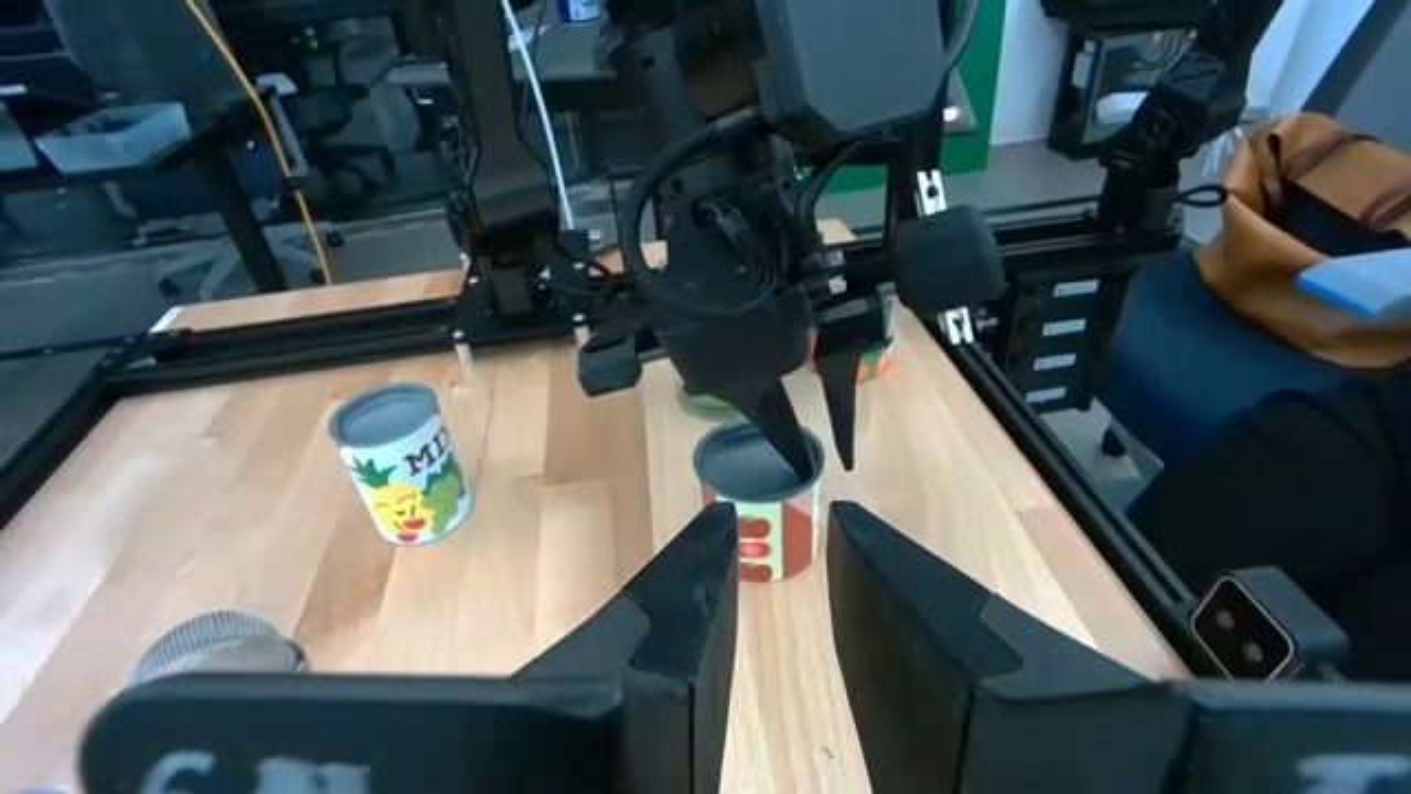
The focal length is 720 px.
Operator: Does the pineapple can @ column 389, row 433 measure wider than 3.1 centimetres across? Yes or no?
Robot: Yes
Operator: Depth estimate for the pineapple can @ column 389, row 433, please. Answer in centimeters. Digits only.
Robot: 42
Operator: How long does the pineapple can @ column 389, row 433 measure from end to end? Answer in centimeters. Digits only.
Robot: 10
